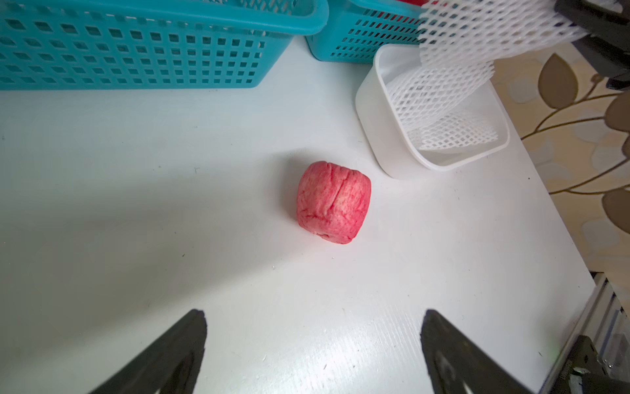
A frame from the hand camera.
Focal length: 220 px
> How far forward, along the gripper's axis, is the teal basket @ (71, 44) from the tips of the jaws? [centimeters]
9.8 centimeters
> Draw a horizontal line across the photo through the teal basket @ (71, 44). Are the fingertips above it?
no
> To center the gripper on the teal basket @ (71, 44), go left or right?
left
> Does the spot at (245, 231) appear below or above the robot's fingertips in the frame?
above
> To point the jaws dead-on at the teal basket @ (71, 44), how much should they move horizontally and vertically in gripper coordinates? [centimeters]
left 15.0 centimeters and up 10.5 centimeters
